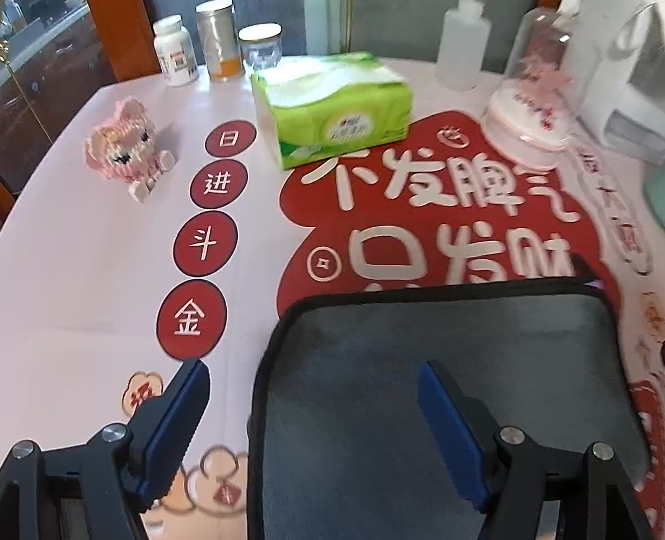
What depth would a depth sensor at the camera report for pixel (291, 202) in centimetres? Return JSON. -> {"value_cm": 29.1}
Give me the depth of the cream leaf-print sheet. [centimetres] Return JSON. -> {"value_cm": null}
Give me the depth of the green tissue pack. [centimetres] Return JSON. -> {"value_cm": 27.2}
